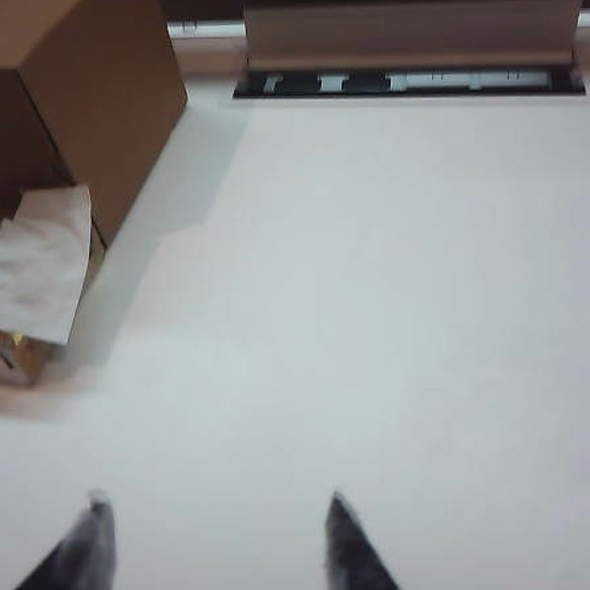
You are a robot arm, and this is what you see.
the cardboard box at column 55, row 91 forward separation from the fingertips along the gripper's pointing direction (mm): 388
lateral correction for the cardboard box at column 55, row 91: left
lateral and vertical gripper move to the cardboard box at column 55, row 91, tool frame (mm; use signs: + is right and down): -166, 41
